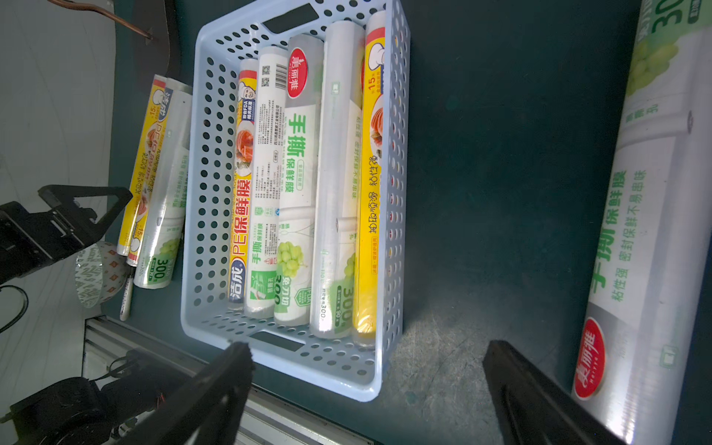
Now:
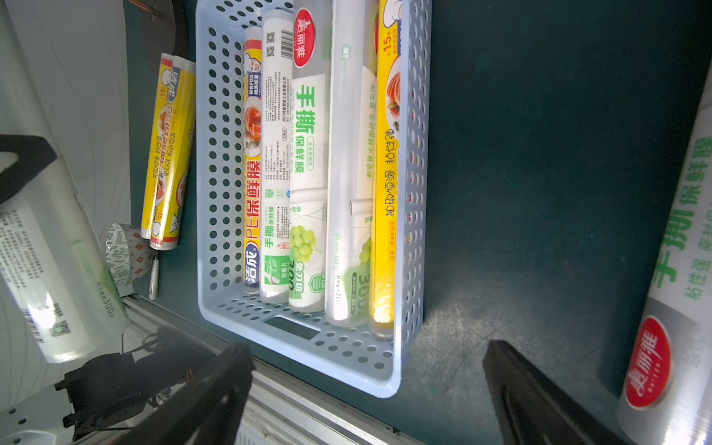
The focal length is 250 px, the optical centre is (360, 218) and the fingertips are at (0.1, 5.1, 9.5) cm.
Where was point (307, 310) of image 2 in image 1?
[292, 323]
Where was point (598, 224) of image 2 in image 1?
[549, 241]
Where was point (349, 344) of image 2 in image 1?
[333, 354]
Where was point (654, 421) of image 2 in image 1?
[596, 408]
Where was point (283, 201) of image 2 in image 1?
[272, 218]
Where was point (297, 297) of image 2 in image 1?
[283, 310]
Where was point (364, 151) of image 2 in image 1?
[350, 174]
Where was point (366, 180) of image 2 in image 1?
[352, 200]
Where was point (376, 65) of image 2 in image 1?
[361, 100]
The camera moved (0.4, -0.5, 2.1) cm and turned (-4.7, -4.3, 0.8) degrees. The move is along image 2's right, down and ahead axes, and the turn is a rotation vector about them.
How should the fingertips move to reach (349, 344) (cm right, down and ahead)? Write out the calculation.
Match in image 1: (333, 354)
Lens distortion: small
Corrected for the turn = (333, 354) rotated by (4.7, 4.3, -0.8) degrees = (354, 328)
Shift in y = 328 - 344 = -16 px
Pixels from centre = 328 - 218 = 110 px
Depth = (focal length * move down - pixels from centre * move ahead) / shift = (250 * (-0.5) - 110 * 2.1) / (-16) = (-125 - 231) / (-16) = -356 / (-16) = 22.2 cm
Right of the camera ≈ -0.9 cm
Down from the camera ≈ 10.4 cm
From the fingertips = (right, down, depth) - fingertips = (-0.9, 10.4, 22.2) - (0.1, 5.1, 9.5) = (-1.0, 5.3, 12.7) cm
If I closed now, would that point be between the fingertips? no
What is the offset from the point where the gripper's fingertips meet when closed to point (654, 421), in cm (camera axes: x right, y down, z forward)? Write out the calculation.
Match in image 1: (596, 408)
Lens distortion: small
Corrected for the turn = (596, 408) rotated by (4.7, 4.3, -0.8) degrees = (621, 387)
Shift in y = 387 - 421 = -34 px
Pixels from centre = 387 - 218 = 169 px
Depth = (focal length * move down - pixels from centre * move ahead) / shift = (250 * (-0.5) - 169 * 2.1) / (-34) = (-125 - 354.9) / (-34) = -479.9 / (-34) = 14.1 cm
Right of the camera ≈ 16.7 cm
Down from the camera ≈ 10.8 cm
From the fingertips = (right, down, depth) - fingertips = (16.7, 10.8, 14.1) - (0.1, 5.1, 9.5) = (16.6, 5.7, 4.6) cm
If I closed now, would that point be between the fingertips? no
